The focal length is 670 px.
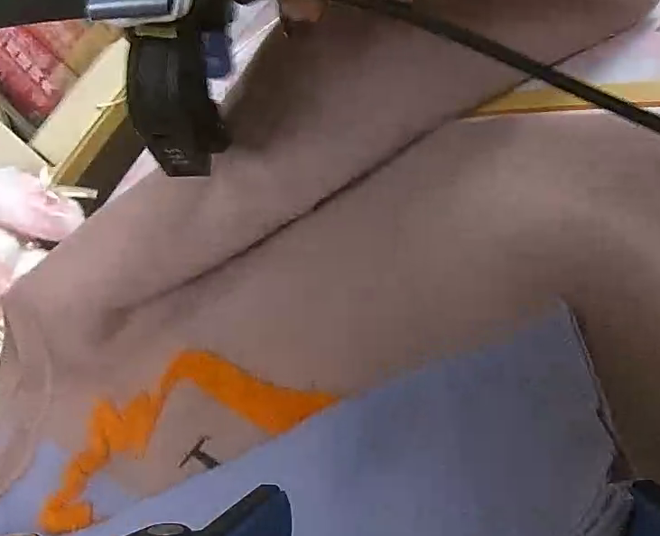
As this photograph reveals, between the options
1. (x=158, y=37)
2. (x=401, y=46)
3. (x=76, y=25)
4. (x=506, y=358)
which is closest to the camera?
(x=506, y=358)

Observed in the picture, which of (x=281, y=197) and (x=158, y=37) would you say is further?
(x=281, y=197)

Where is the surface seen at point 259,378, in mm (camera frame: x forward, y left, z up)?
(253, 27, -41)

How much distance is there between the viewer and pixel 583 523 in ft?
0.451

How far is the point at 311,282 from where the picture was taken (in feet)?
0.860

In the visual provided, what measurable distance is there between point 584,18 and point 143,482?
0.267 metres

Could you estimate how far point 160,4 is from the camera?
0.176 metres

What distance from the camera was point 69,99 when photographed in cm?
54.8

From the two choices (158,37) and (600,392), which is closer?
(600,392)

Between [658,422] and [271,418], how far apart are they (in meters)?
0.135

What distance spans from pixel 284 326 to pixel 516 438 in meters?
0.119

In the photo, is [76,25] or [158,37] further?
[76,25]

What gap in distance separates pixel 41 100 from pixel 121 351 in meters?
0.332

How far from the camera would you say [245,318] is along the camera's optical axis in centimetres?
27.8

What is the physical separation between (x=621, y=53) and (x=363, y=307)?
6.10 inches

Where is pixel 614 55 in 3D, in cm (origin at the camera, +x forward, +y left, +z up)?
(26.1, -11.8, 9.4)

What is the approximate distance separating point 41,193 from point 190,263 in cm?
22.9

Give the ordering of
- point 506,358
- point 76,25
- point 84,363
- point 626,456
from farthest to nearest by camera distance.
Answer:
1. point 76,25
2. point 84,363
3. point 506,358
4. point 626,456

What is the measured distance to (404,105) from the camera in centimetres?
26.0

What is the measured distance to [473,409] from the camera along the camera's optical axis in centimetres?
17.5

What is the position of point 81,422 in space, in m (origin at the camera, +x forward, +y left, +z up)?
(0.319, 0.128, -0.074)

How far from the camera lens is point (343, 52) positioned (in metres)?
0.252

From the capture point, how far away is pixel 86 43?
22.41 inches
